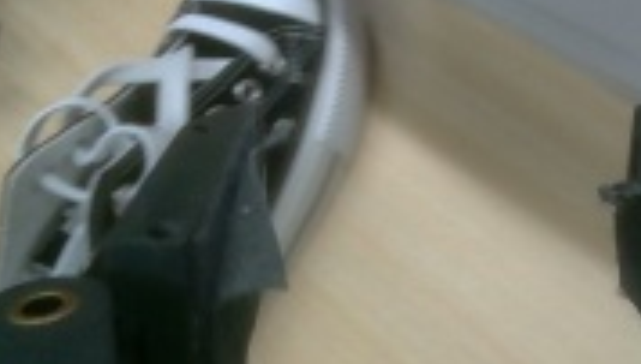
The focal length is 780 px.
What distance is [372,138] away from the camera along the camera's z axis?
1.051 ft

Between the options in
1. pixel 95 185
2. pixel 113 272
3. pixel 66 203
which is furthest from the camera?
pixel 66 203

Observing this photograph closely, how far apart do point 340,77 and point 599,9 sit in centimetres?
10.8

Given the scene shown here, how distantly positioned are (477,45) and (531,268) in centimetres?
9.8

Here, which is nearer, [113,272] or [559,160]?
[113,272]

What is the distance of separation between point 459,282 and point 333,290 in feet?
0.16

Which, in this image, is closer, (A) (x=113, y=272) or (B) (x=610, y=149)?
(A) (x=113, y=272)

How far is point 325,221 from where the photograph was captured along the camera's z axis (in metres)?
0.31

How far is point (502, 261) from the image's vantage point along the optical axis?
28.3 centimetres

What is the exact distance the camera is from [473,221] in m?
0.29

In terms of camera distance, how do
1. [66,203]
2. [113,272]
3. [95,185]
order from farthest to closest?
[66,203] → [95,185] → [113,272]

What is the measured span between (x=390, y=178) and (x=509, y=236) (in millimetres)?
53

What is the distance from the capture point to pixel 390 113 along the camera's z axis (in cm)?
32.2

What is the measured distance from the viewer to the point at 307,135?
29.5 cm

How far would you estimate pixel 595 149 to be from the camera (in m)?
0.29

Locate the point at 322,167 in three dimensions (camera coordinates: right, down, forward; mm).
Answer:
(1, -6, 300)

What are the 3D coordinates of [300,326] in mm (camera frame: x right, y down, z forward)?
(-7, 53, 299)

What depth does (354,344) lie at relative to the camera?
28.9 centimetres

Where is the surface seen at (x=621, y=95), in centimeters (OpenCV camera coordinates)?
(11.5, -3.3, 29.0)

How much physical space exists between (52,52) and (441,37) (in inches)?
8.05

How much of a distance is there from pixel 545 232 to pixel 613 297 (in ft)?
0.11

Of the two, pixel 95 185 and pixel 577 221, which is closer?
pixel 95 185

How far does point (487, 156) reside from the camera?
300mm
